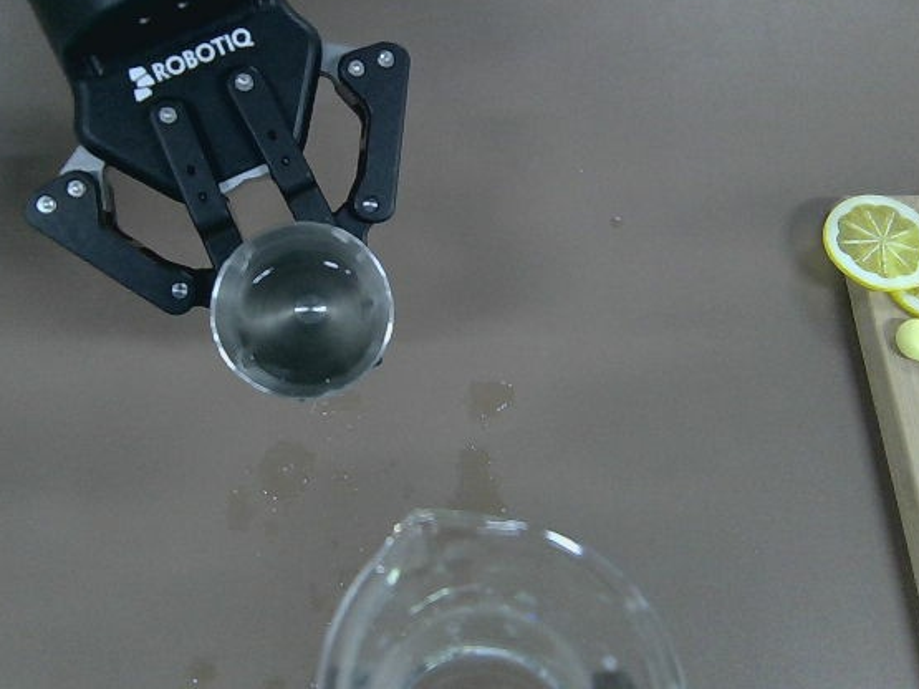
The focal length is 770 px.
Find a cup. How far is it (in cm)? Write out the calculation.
Pixel: (467, 602)
Edges: (343, 599), (643, 599)
Size in the image = 643 − 343 = 300 px
Physical size ≈ 14.7 cm
Depth = focal length × physical size ÷ size in the image = 770 × 14.7 ÷ 300 = 37.7 cm
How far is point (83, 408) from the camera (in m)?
0.40
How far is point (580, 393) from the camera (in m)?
0.41
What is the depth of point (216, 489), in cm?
38.5
